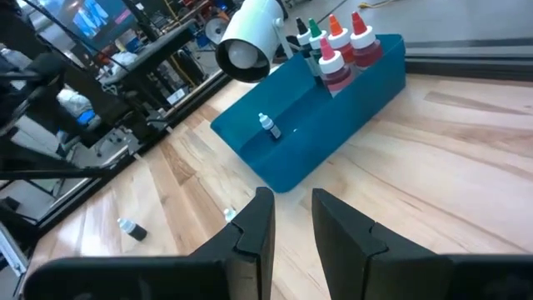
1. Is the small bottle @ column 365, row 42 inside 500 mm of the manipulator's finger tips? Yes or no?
yes
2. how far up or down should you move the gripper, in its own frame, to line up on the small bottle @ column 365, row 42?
up by 65 mm
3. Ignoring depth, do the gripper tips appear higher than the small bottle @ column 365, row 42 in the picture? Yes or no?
no
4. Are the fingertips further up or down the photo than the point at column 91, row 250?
up
